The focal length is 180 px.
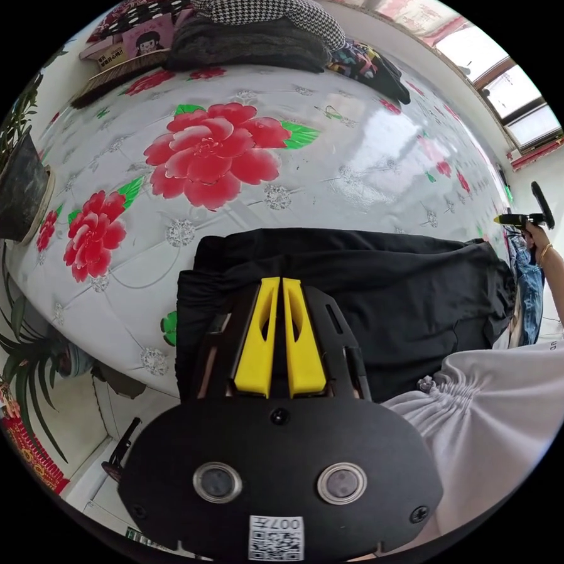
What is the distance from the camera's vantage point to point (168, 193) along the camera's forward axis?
181mm

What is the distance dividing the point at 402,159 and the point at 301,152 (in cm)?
24.3

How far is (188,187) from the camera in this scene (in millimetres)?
186

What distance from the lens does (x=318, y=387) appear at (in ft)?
0.201

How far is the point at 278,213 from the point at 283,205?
0.50 inches

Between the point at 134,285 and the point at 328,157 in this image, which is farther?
the point at 328,157

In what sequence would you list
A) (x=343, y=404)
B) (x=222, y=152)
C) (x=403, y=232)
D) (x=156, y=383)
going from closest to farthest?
1. (x=343, y=404)
2. (x=156, y=383)
3. (x=222, y=152)
4. (x=403, y=232)

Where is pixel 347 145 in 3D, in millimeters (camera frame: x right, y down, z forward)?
(111, -234, 237)

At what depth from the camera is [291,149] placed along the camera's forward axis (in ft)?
0.703

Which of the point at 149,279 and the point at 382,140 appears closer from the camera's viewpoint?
the point at 149,279

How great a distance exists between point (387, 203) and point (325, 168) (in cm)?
11.7

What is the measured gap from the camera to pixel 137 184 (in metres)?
0.173

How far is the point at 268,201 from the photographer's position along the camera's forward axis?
203 millimetres

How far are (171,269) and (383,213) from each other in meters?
0.302

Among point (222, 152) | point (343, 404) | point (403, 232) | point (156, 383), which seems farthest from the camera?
point (403, 232)

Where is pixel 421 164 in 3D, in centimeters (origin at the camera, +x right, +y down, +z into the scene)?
(33.2, -27.7, 28.1)

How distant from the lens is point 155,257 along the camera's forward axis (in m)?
0.173

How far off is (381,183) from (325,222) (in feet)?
0.484

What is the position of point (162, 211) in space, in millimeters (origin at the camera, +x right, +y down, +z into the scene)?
(-147, -86, 179)

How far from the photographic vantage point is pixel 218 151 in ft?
0.640

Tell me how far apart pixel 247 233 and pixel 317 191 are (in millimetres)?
112

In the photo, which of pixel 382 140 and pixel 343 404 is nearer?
pixel 343 404

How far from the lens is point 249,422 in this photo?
0.045 metres
